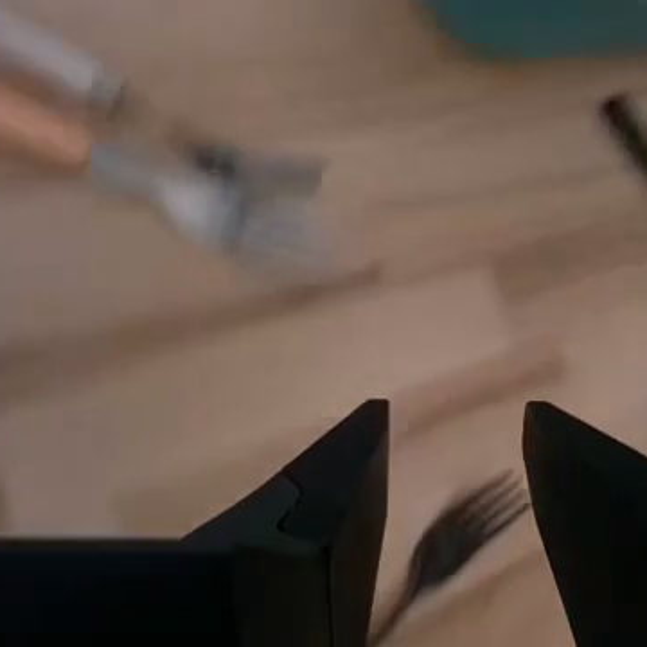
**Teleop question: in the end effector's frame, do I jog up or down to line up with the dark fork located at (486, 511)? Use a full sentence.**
To aim directly at the dark fork located at (486, 511), the end effector must shift, in its own frame, down.

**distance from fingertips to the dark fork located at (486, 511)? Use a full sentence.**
The straight-line distance between the gripper tips and the dark fork located at (486, 511) is 16.6cm.

